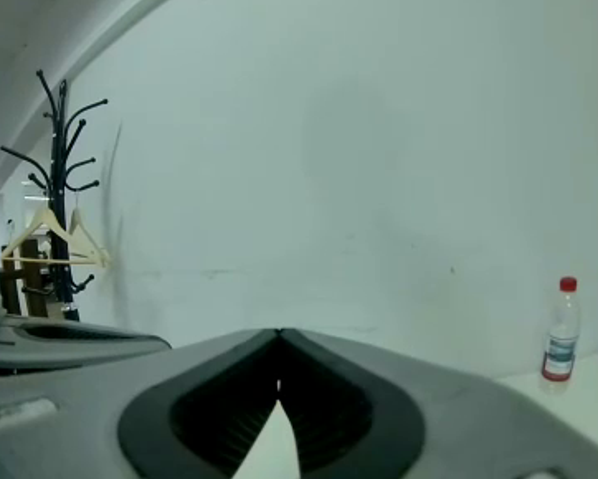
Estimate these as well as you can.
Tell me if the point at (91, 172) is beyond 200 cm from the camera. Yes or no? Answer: No.
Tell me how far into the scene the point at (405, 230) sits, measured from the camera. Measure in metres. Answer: It's 0.522 m away.
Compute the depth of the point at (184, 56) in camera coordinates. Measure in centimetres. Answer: The camera is 67.0 cm from the point at (184, 56).
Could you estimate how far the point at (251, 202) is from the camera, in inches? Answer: Somewhere near 25.1 in.
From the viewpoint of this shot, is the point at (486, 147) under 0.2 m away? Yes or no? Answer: No.
